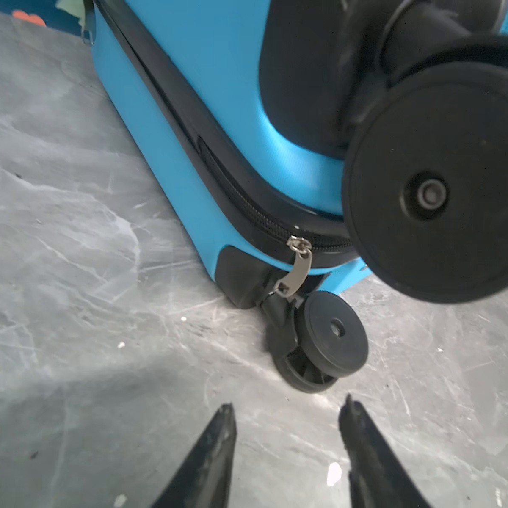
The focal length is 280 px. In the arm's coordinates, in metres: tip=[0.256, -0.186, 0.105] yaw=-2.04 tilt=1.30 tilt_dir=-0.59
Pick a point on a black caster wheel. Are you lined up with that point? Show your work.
Black caster wheel: pixel (329, 355)
Where the gripper would land if lowered vertically: (219, 482)
Gap right in the image ≈ 0.048 m
Gap up in the image ≈ 0.057 m
Image right, in the arm's axes = (cos(yaw), sin(yaw)) = (cos(-2.04), sin(-2.04)) = (-0.452, -0.892)
Image up, in the arm's axes = (-sin(yaw), cos(yaw)) = (0.892, -0.452)
Move = gap right · image right + gap up · image up = 0.048 · (-0.452, -0.892) + 0.057 · (0.892, -0.452) = (0.029, -0.069) m
Target = tip + move = (0.256, -0.186) + (0.029, -0.069) = (0.285, -0.255) m
Distance to move = √(0.029² + (-0.069)²) = 0.075 m
Lined up (within 0.02 m)? 0.075 ≥ 0.02, so no
